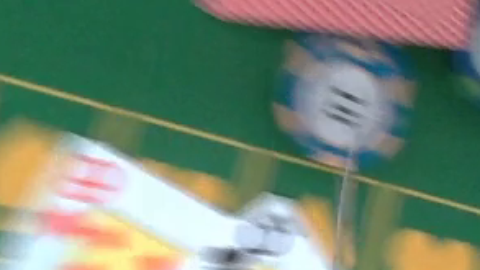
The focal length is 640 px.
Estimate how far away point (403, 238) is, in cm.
22.5
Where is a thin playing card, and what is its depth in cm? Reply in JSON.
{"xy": [108, 231], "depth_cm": 20.3}
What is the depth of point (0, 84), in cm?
19.9
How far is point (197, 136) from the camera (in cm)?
21.2
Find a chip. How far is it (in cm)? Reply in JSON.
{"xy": [346, 89], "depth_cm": 21.4}
